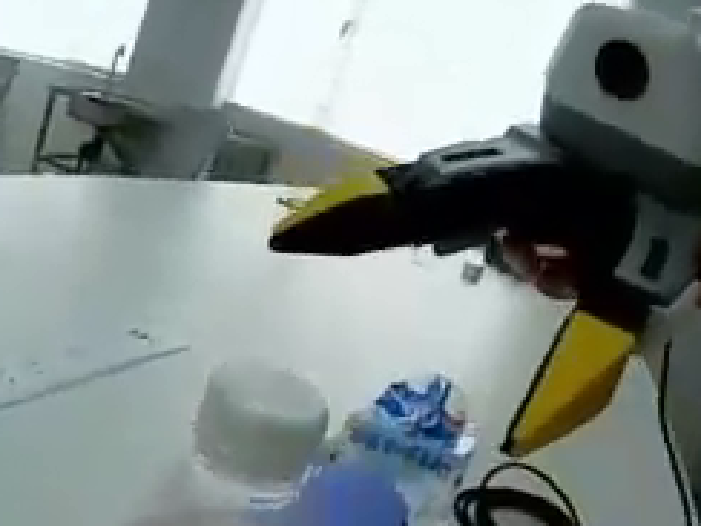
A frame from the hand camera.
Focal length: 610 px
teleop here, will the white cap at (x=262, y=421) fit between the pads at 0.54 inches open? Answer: No.
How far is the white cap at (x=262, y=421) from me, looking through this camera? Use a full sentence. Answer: The image puts the white cap at (x=262, y=421) at a depth of 5.5 inches.
